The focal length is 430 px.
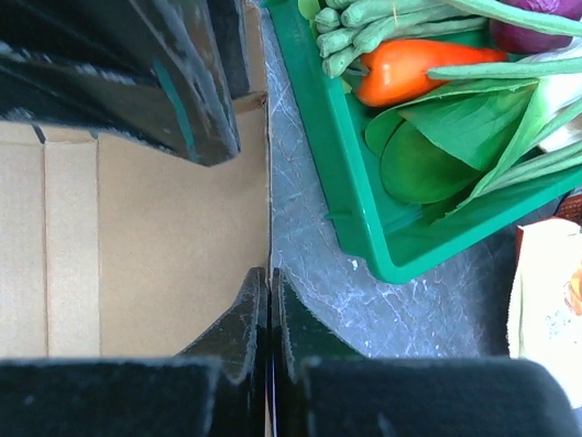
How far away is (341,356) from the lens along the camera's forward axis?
0.077m

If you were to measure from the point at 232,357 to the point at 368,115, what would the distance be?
28.4cm

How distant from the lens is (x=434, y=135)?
27.5cm

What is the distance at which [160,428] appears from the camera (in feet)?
0.100

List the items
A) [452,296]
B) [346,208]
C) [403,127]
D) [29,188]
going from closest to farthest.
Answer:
[29,188] < [346,208] < [403,127] < [452,296]

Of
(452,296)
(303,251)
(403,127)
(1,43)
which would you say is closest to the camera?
(1,43)

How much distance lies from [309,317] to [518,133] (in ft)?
0.823

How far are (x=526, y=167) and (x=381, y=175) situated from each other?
0.128 metres

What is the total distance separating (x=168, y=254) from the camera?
19.0 cm

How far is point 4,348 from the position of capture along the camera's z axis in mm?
209

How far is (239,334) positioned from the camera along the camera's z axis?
0.294 feet

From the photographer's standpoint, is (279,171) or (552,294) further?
(552,294)

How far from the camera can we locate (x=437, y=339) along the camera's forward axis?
377mm

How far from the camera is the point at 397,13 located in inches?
11.09

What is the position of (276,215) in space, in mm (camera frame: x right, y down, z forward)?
(-10, -2, 304)

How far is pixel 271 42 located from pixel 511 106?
171 millimetres

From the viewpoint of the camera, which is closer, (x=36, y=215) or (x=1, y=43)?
(x=1, y=43)

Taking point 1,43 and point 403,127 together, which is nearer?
point 1,43

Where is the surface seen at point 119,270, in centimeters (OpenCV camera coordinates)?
(-8.9, 2.7, 21.9)

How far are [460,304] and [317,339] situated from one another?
0.340m

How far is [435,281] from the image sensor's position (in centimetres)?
37.5

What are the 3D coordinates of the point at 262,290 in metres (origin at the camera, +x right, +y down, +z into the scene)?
(-0.008, 0.021, 0.123)
